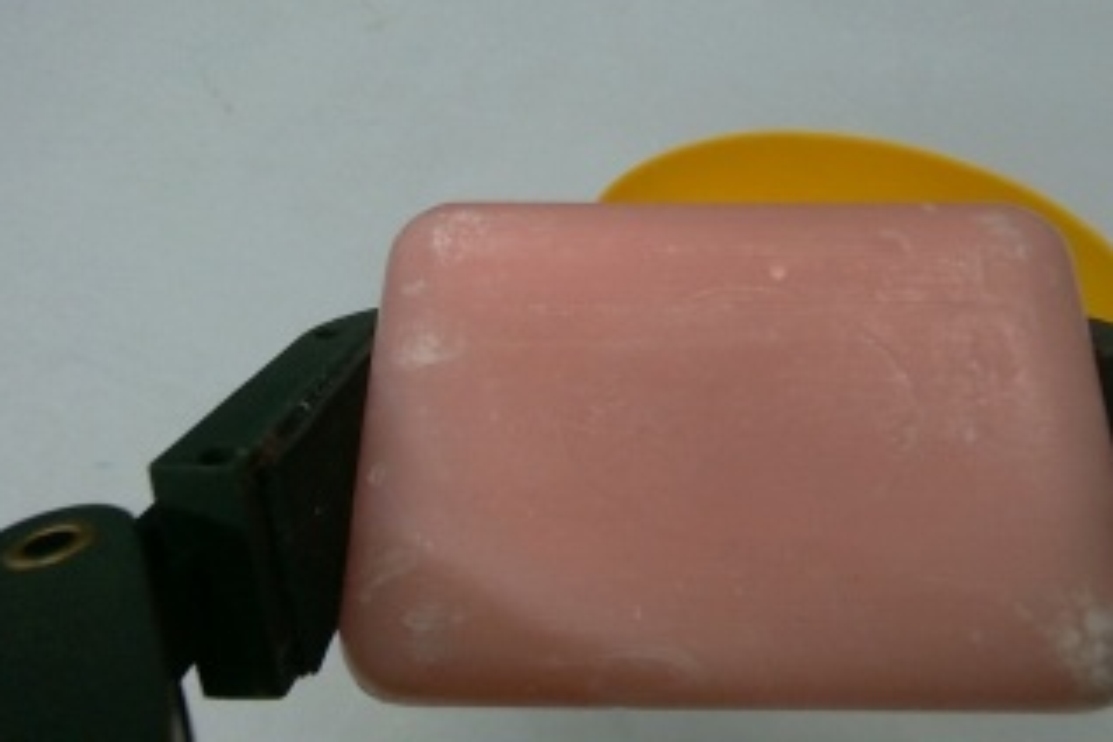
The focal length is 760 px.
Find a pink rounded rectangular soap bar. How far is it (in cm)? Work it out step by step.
Pixel: (740, 484)
Endpoints: (362, 458), (1111, 458)
Apparent span = 1111 - 362 = 749 px
Physical span: about 7.4 cm
Distance from the camera = focal length * physical span / apparent span = 760 * 7.4 / 749 = 7.5 cm
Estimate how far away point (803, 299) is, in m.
0.078
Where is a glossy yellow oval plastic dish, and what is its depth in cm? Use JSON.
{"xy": [754, 166], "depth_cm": 19.4}
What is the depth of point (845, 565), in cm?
6.9
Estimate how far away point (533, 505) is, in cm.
7.2
